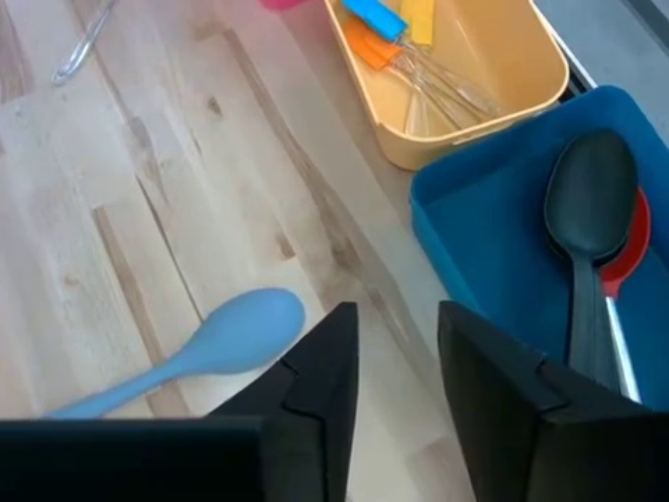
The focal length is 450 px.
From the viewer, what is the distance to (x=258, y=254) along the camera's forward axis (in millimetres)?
366

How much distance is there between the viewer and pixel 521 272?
0.35 metres

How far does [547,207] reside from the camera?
32.8 cm

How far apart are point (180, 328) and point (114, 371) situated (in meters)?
0.06

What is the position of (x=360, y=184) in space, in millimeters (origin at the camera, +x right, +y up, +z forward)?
(22, 55, 380)

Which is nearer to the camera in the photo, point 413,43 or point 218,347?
point 218,347

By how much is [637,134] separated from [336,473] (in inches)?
14.25

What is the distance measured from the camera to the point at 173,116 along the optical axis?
1.315 feet

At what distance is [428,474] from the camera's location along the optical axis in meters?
0.32

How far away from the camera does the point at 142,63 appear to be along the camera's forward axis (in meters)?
0.42

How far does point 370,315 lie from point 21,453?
0.32 meters

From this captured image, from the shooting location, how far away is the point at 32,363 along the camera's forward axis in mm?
347

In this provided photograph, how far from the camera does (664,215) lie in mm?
331

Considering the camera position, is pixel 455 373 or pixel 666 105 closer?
pixel 455 373

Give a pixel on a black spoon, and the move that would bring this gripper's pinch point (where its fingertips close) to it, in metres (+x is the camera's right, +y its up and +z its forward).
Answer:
(590, 195), offset (0.174, 0.059, 0.219)

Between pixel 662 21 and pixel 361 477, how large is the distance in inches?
72.70

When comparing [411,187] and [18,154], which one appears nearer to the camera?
[411,187]

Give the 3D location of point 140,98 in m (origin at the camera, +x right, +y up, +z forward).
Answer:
(-0.169, 0.133, 0.406)
